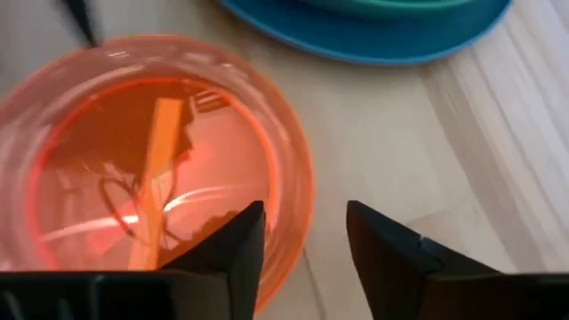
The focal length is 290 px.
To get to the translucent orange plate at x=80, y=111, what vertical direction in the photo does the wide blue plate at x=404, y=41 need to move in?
down
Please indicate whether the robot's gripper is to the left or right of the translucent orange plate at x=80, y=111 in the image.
right
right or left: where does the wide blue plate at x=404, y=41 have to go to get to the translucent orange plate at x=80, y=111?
left
